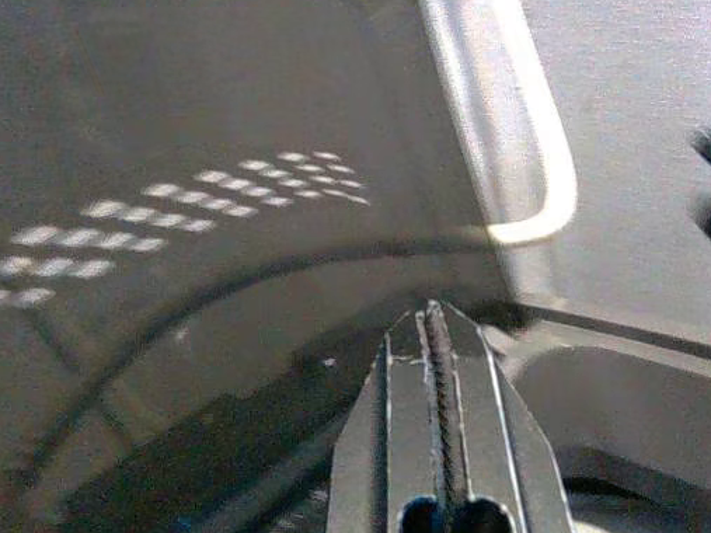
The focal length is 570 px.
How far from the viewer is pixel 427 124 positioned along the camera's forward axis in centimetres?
32.0

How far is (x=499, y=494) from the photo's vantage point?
0.07 meters

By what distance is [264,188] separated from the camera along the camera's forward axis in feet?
0.90

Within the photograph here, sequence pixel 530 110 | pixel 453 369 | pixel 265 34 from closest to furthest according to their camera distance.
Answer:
pixel 453 369 < pixel 265 34 < pixel 530 110

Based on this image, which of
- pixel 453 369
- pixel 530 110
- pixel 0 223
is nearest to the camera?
pixel 453 369

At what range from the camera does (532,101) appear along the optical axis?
52.3 cm

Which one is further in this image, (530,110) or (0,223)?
(530,110)

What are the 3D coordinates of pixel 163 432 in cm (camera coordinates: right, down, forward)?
(-8.9, 7.7, 26.5)

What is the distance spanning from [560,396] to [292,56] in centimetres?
23.6

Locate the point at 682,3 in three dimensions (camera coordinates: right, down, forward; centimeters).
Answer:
(30.0, -24.1, 51.4)

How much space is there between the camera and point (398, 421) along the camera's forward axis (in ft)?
0.26

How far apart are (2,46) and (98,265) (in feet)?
0.29

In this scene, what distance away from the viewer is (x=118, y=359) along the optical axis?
0.25 m

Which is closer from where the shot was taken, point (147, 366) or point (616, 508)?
point (147, 366)

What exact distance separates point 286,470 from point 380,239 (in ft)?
0.44

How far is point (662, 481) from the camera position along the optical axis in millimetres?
317

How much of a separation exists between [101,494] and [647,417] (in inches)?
10.80

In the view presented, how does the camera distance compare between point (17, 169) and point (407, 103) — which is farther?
point (407, 103)

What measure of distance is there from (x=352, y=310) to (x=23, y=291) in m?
0.16

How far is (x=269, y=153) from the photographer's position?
0.899 feet

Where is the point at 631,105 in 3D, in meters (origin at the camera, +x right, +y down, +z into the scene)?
(0.283, -0.165, 0.578)

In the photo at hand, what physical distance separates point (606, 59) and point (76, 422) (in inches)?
22.75

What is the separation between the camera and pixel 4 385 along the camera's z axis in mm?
218
